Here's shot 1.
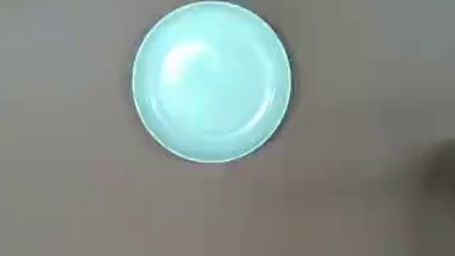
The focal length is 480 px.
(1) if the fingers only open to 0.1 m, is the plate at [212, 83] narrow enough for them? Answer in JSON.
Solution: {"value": false}
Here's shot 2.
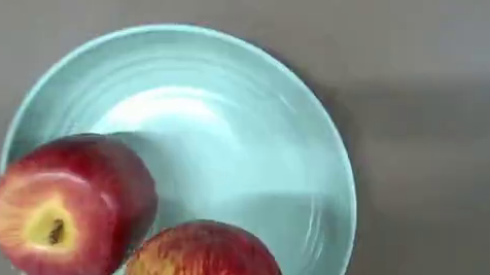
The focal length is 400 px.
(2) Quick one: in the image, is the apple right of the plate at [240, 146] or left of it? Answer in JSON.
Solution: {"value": "left"}
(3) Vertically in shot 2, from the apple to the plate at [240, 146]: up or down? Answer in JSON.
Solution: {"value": "up"}
